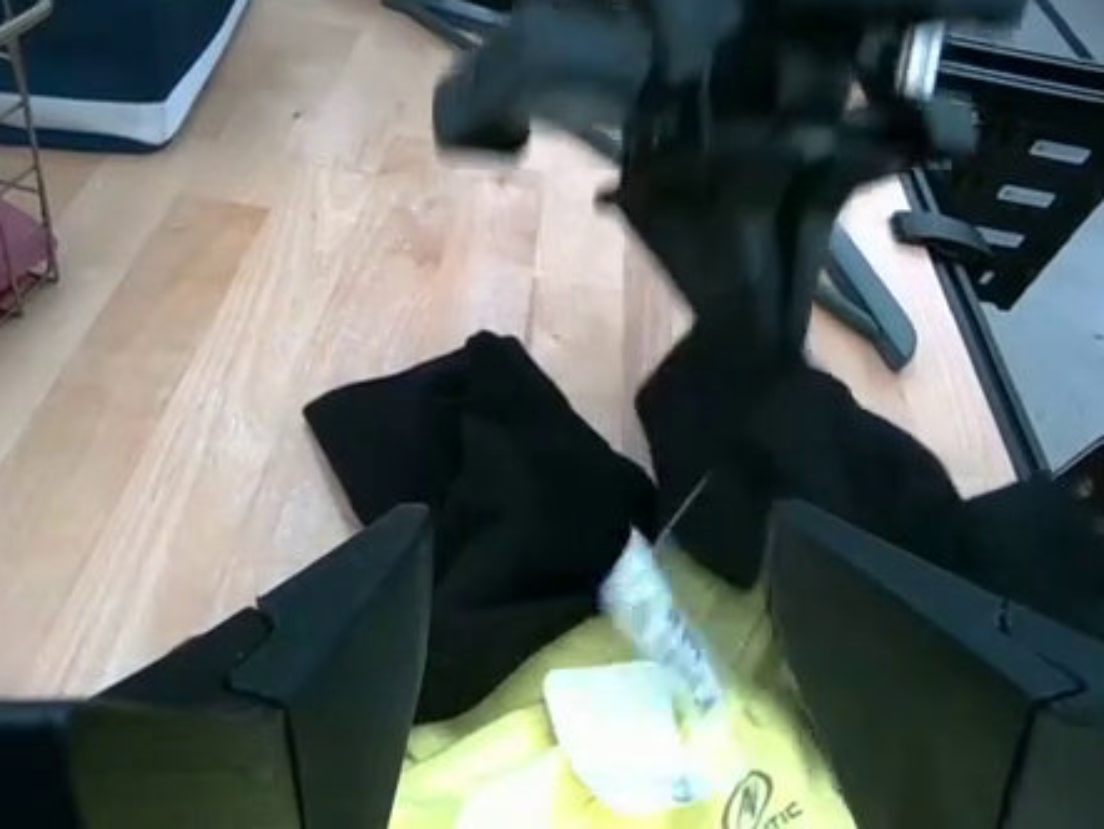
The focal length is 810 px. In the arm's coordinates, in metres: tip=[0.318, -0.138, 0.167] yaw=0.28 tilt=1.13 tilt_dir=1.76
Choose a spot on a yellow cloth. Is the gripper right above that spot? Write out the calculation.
Yellow cloth: at (488, 777)
Spot straight below the gripper: (480, 781)
Offset right in the picture ≈ 0.003 m
Offset up in the picture ≈ 0.002 m
Picture right, in the arm's axes = (cos(yaw), sin(yaw)) = (cos(0.28), sin(0.28)) = (0.961, 0.276)
Picture up, in the arm's axes = (-sin(yaw), cos(yaw)) = (-0.276, 0.961)
Move = offset right × picture right + offset up × picture up = 0.003 × (0.961, 0.276) + 0.002 × (-0.276, 0.961) = (0.002, 0.003) m
Goal = tip + move = (0.318, -0.138) + (0.002, 0.003) = (0.320, -0.135) m
Length of the move = √(0.002² + 0.003²) = 0.004 m
Lined up (within 0.02 m)? 0.004 < 0.02, so yes
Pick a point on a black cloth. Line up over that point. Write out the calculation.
Black cloth: at (458, 433)
Spot straight below the gripper: (480, 781)
Offset right in the picture ≈ -0.010 m
Offset up in the picture ≈ 0.115 m
Picture right, in the arm's axes = (cos(yaw), sin(yaw)) = (cos(0.28), sin(0.28)) = (0.961, 0.276)
Picture up, in the arm's axes = (-sin(yaw), cos(yaw)) = (-0.276, 0.961)
Move = offset right × picture right + offset up × picture up = -0.010 × (0.961, 0.276) + 0.115 × (-0.276, 0.961) = (-0.041, 0.108) m
Goal = tip + move = (0.318, -0.138) + (-0.041, 0.108) = (0.277, -0.030) m
Length of the move = √((-0.041)² + 0.108²) = 0.116 m
Lined up before moving (within 0.02 m)? 0.116 ≥ 0.02, so no
